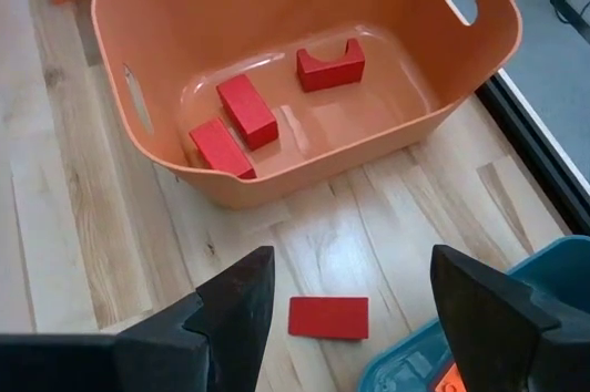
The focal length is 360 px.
Tell me how far into the scene the teal bin seen at (579, 270) sits, measured from the camera. Give it in centimeters. No need to be exact. Tell me briefly. -> Close to 26 centimeters.
Quick question, how long is the red block seen at (248, 111)? Give it in centimeters. No need to be exact. Tell me briefly. -> Best guess, 7 centimeters.
How far should the jaws open to grab the red block seen at (248, 111)? Give it in centimeters. No need to be exact. Answer in a sentence. -> I'd estimate 3 centimeters.
